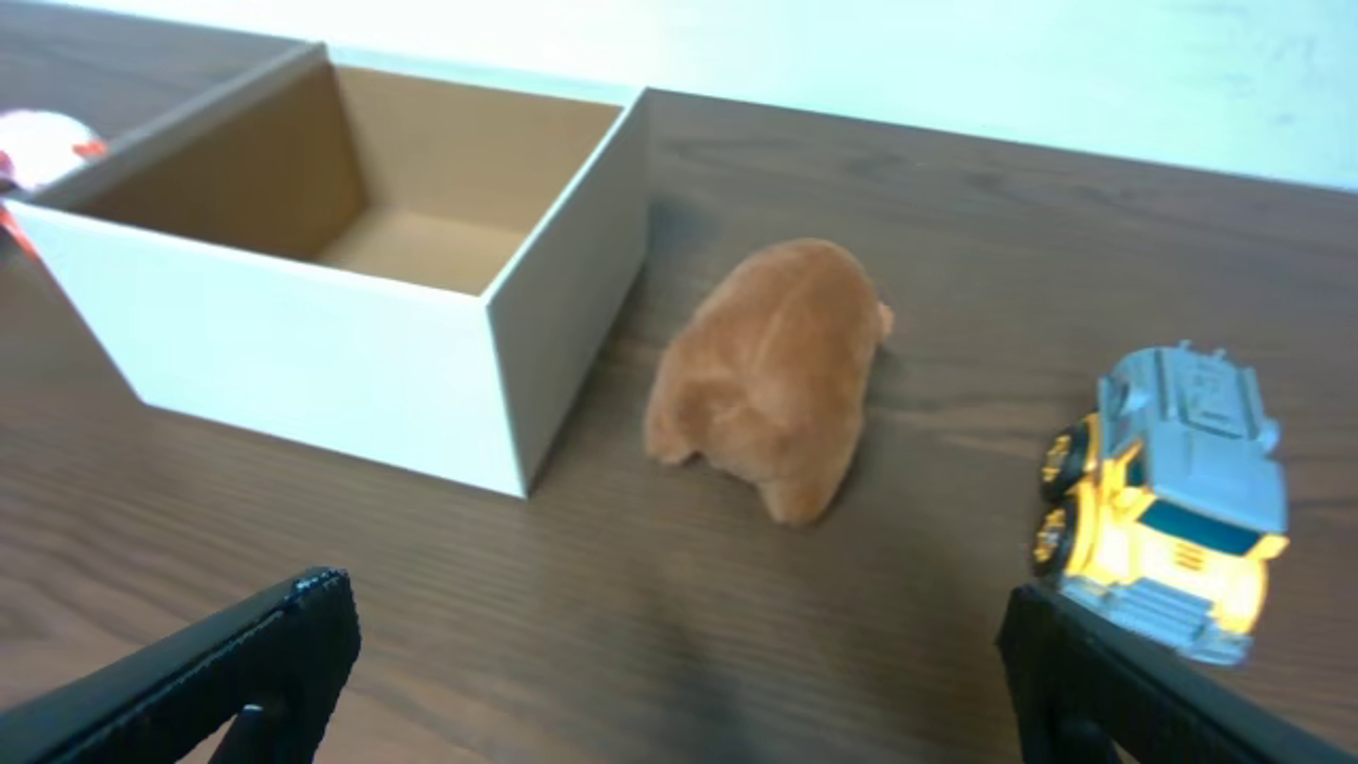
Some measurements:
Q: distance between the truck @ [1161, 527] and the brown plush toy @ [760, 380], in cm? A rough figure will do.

14 cm

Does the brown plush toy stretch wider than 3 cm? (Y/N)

Y

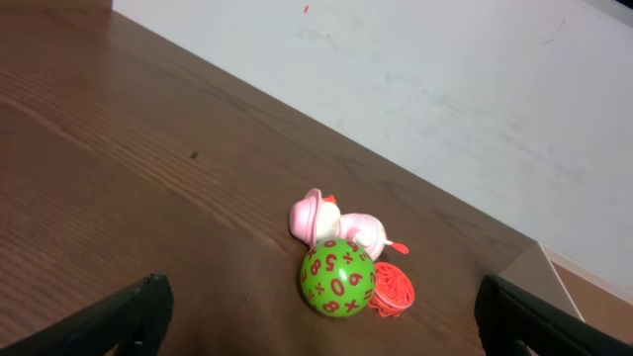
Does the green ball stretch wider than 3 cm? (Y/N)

Y

